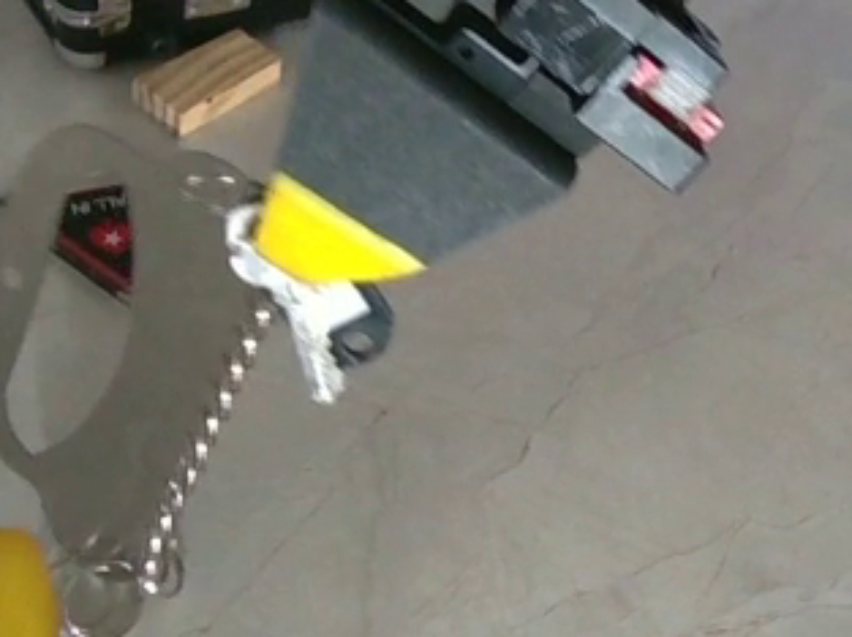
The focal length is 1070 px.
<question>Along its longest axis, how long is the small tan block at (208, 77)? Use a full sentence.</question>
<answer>The longest visible dimension of the small tan block at (208, 77) is 62 mm.</answer>
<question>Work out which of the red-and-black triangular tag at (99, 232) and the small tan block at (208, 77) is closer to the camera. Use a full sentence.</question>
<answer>Measured from the camera, the closer of the red-and-black triangular tag at (99, 232) and the small tan block at (208, 77) is the red-and-black triangular tag.</answer>
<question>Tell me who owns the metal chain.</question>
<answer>The photo can't show who owns the metal chain, so I can't tell.</answer>
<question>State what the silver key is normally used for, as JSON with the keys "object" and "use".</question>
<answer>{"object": "silver key", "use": "opening and closing a lock"}</answer>
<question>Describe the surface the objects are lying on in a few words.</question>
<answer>A grey, marble-like surface with thin veins</answer>
